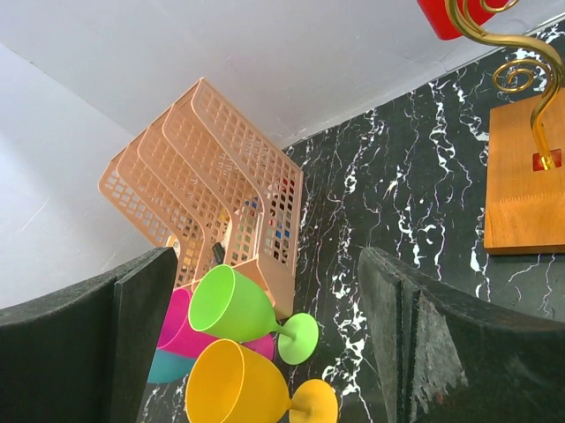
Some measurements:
**Does the surface at <307, 322> sit beyond the 9.8 inches mark from the camera?
[a] No
[b] Yes**
b

**Does the surface at <402, 145> sit beyond the 13 inches mark from the camera?
[a] No
[b] Yes**
b

**Does the surface at <124, 328> sit beyond the 1.8 inches mark from the camera?
[a] Yes
[b] No**
a

**Does the surface at <71, 170> sit beyond the 60 inches mark from the camera?
[a] Yes
[b] No**
b

**Does the surface at <30, 137> sit beyond the 22 inches mark from the camera?
[a] Yes
[b] No**
a

**Does the surface at <332, 233> sit beyond the 10 inches mark from the camera?
[a] Yes
[b] No**
a

**the depth at the surface at <155, 409>?
[a] 12 inches
[b] 25 inches**
b

